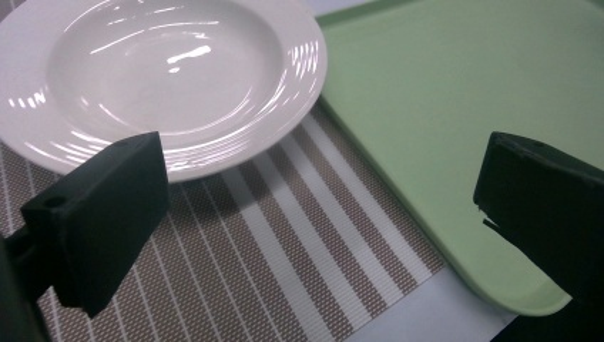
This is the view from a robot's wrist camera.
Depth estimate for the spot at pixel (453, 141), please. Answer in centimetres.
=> 23.1
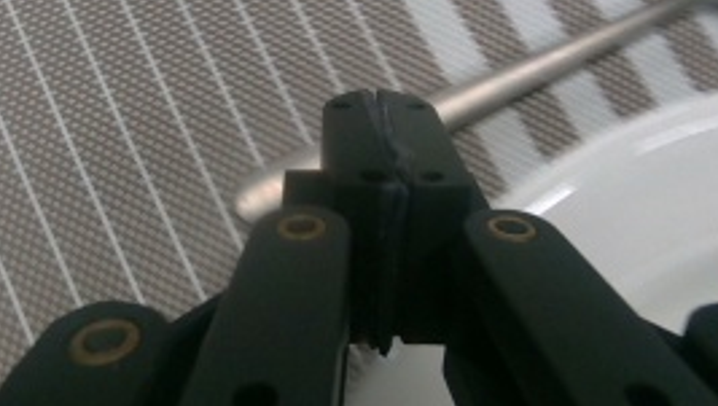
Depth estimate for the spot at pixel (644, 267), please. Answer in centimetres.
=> 11.2
